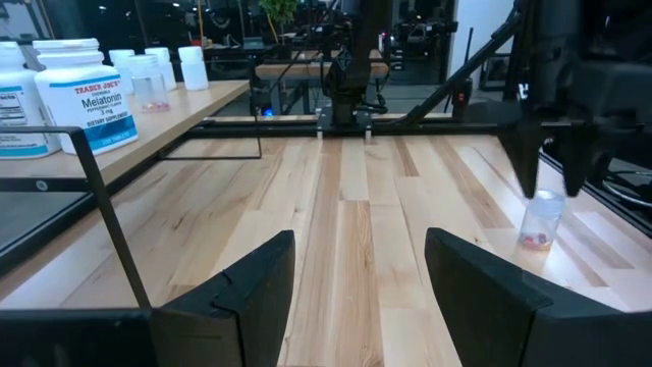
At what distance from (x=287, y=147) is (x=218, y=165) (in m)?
0.15

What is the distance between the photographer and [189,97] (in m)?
0.47

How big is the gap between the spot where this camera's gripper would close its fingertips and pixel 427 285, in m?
0.25

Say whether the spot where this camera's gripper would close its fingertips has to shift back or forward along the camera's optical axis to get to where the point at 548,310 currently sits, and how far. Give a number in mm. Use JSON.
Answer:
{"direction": "back", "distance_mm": 53}

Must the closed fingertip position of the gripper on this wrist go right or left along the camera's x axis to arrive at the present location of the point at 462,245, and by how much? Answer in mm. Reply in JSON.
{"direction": "right", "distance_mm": 26}

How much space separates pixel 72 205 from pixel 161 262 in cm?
21.3

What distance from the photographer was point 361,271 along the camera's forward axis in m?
0.35

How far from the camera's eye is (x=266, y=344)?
0.08 meters

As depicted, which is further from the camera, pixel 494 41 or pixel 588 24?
pixel 494 41

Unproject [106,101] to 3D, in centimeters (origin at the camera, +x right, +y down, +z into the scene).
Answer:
(-17.8, -6.9, 26.1)

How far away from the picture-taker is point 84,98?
9.72 inches

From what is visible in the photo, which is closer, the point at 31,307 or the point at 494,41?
the point at 31,307

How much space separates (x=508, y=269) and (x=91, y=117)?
0.30 meters

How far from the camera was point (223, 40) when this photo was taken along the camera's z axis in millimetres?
3358

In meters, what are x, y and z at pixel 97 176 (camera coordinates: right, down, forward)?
(-0.162, -0.007, 0.228)

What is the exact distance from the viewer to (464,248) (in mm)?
89

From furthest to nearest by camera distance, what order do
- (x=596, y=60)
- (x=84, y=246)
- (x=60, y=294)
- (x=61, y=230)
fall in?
(x=61, y=230) > (x=84, y=246) > (x=60, y=294) > (x=596, y=60)

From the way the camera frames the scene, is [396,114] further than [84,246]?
Yes

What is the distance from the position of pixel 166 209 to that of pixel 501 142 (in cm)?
45.4

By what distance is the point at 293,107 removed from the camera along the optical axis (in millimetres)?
2972

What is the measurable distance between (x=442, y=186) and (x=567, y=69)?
0.24m

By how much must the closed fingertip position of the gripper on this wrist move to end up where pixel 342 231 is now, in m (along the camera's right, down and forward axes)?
(0.007, 0.037, 0.308)

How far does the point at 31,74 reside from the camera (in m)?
0.25

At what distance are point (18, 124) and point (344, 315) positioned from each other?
0.31 meters

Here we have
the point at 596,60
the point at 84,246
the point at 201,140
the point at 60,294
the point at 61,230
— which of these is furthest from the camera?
the point at 201,140

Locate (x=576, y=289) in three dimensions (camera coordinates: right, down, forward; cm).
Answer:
(23.9, 9.9, 31.6)

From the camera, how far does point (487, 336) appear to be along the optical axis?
7.2cm
